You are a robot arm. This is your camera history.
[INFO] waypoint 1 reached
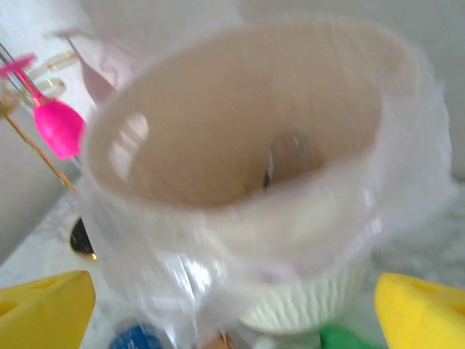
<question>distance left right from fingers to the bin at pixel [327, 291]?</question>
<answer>8.1 cm to the right.</answer>
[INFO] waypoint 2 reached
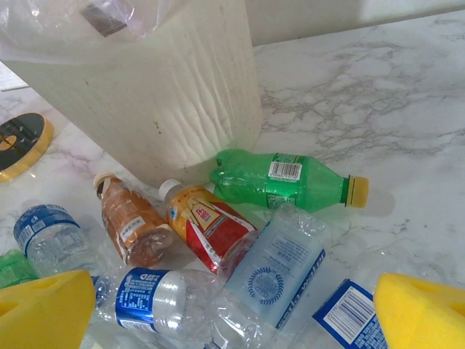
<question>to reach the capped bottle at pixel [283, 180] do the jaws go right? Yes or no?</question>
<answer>Yes.</answer>
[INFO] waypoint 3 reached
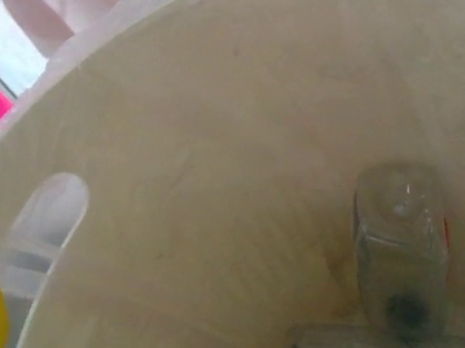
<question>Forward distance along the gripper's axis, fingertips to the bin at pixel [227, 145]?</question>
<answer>Approximately 15.0 cm.</answer>
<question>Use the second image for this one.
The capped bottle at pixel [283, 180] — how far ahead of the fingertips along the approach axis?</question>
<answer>Approximately 18.1 cm.</answer>
